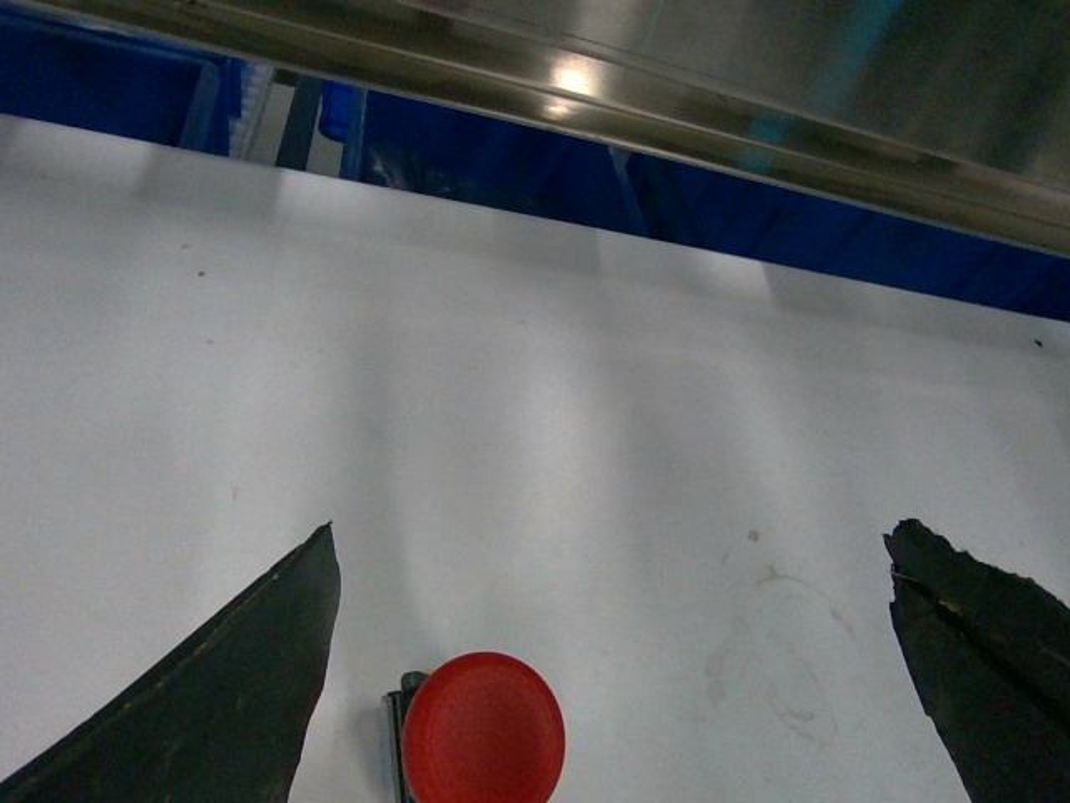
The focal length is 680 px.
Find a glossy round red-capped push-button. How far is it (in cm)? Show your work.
Position in the image: (485, 726)
Endpoints: (403, 727), (562, 727)
Span in pixels = 562 - 403 = 159 px
Real span ~ 3.8 cm
Depth = focal length * real span / span in pixels = 680 * 3.8 / 159 = 16.3 cm
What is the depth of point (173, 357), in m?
0.249
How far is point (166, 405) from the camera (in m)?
0.240
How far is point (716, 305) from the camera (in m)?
0.360
